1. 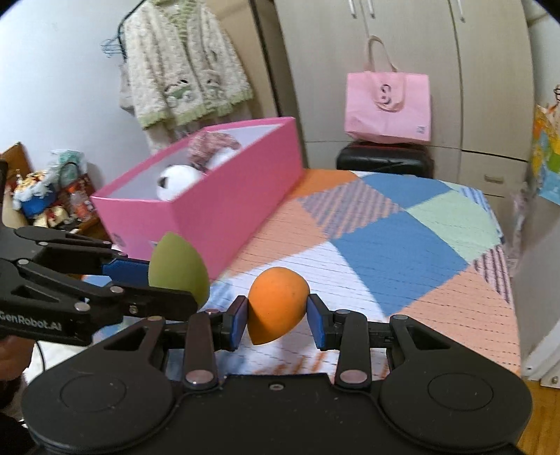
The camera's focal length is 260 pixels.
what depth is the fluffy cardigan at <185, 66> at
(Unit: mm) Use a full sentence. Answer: The estimated depth of the fluffy cardigan at <185, 66> from the camera is 862 millimetres.
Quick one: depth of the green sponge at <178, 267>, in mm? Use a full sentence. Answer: The camera is separated from the green sponge at <178, 267> by 152 millimetres.
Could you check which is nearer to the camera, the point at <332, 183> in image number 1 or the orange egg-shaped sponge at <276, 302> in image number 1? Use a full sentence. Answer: In the depth comparison of the point at <332, 183> in image number 1 and the orange egg-shaped sponge at <276, 302> in image number 1, the closer one is the orange egg-shaped sponge at <276, 302> in image number 1.
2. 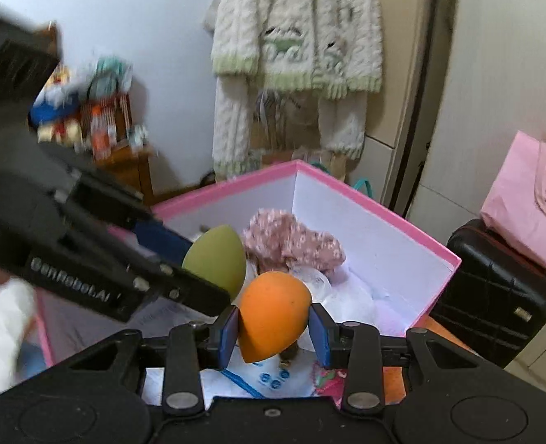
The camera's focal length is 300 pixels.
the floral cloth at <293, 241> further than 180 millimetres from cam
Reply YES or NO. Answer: YES
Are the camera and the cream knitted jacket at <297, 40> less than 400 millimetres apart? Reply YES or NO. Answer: NO
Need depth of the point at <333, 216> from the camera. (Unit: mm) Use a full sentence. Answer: Looking through the camera, the point at <333, 216> is about 323 millimetres away.
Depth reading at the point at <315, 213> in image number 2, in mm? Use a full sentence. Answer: The camera's distance to the point at <315, 213> in image number 2 comes out to 345 millimetres.
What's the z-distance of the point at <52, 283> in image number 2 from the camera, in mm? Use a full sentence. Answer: The range from the camera to the point at <52, 283> in image number 2 is 89 millimetres.
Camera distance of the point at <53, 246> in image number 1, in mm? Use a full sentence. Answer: The photo places the point at <53, 246> in image number 1 at a depth of 130 millimetres.
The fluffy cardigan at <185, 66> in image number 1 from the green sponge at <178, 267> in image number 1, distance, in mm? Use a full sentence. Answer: The real-world distance between the fluffy cardigan at <185, 66> in image number 1 and the green sponge at <178, 267> in image number 1 is approximately 1082 millimetres.
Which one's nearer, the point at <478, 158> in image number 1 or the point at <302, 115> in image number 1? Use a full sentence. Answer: For the point at <478, 158> in image number 1 versus the point at <302, 115> in image number 1, closer to the camera is the point at <478, 158> in image number 1.
